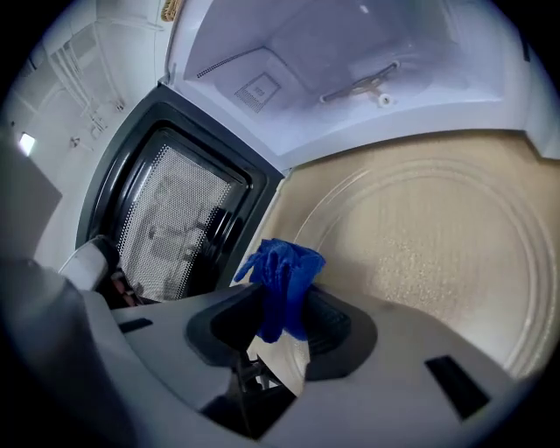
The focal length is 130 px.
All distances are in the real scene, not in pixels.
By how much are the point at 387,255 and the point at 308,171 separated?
163 millimetres

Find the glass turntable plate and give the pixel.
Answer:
(437, 262)

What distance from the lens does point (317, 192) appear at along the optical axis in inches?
6.75

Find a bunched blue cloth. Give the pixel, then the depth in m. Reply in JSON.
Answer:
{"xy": [283, 262], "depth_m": 0.100}

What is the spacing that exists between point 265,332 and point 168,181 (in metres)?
0.204

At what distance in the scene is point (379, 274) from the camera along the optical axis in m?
0.086

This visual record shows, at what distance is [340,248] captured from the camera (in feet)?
0.389

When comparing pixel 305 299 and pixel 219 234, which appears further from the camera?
pixel 219 234

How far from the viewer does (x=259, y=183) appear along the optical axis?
0.654ft

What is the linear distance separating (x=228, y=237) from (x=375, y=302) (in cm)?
18.6

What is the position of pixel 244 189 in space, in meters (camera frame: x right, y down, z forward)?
(-0.058, -0.047, 0.194)

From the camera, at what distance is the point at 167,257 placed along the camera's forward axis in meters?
0.148

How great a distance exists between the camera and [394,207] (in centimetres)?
9.7

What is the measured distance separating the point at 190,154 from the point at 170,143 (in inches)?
1.20

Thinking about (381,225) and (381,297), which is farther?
(381,225)

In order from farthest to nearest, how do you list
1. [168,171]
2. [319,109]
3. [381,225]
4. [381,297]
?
1. [319,109]
2. [168,171]
3. [381,225]
4. [381,297]

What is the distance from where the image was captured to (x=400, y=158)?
0.346ft

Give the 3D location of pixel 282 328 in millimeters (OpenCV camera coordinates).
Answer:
(-1, 93, 96)

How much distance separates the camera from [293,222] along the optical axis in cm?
17.9
